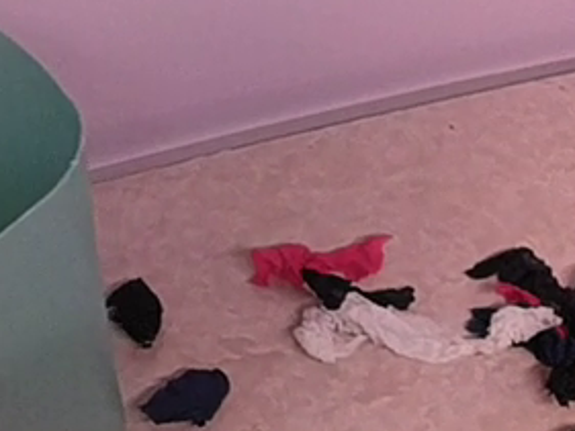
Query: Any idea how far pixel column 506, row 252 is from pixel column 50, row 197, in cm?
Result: 42.9 cm
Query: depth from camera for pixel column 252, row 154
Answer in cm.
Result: 66.3 cm
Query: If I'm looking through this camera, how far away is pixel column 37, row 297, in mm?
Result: 276 mm
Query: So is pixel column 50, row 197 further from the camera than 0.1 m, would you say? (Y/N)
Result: Y
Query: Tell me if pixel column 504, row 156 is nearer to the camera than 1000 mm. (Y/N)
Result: Y
